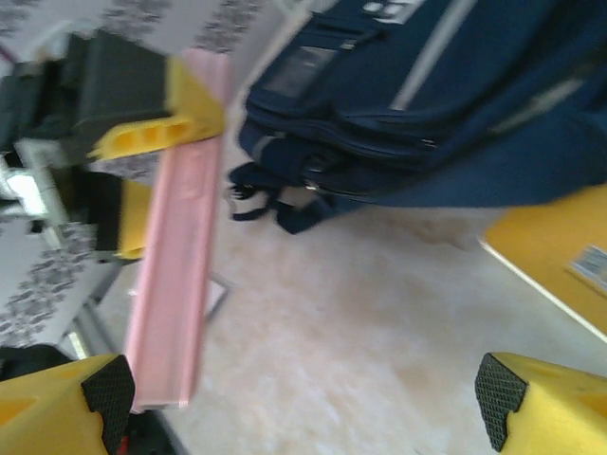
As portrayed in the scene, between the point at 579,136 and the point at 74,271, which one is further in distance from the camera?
the point at 74,271

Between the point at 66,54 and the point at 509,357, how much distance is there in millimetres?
209

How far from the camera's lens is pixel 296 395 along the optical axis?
310 mm

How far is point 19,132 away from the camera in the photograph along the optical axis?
15.0cm

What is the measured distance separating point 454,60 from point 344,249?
18.0 centimetres

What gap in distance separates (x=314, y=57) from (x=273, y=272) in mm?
258

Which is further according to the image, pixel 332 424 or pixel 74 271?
pixel 74 271

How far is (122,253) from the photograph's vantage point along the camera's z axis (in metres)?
0.236

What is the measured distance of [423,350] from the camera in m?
0.264

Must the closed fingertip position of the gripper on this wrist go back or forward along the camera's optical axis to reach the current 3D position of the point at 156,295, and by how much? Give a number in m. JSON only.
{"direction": "forward", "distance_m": 0.060}

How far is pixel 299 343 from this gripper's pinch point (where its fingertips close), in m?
0.250

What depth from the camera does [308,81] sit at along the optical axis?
1.375 feet

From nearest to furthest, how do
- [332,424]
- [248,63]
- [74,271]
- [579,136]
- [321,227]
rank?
1. [579,136]
2. [332,424]
3. [321,227]
4. [74,271]
5. [248,63]

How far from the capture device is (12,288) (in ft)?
1.966

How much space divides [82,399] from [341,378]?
0.244 metres

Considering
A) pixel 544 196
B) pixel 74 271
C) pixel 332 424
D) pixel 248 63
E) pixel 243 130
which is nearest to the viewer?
pixel 544 196

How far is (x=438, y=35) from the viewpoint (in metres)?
0.275

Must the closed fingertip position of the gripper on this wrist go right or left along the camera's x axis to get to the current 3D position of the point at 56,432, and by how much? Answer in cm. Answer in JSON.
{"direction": "left", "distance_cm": 4.5}

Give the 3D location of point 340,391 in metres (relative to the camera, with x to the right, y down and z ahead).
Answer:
(0.028, 0.124, 0.287)

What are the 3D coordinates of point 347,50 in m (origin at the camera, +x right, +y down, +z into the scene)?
(0.048, -0.197, 0.403)

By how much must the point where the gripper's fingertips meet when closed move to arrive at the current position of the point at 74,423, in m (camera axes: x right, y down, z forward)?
(-0.045, 0.002, -0.021)

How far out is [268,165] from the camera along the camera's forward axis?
0.405m

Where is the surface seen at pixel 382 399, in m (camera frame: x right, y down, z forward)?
(0.056, 0.120, 0.264)

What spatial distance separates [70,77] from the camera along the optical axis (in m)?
0.162

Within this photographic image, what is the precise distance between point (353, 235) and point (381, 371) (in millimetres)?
129

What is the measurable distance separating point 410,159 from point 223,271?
0.274 m

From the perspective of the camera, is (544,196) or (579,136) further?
(544,196)
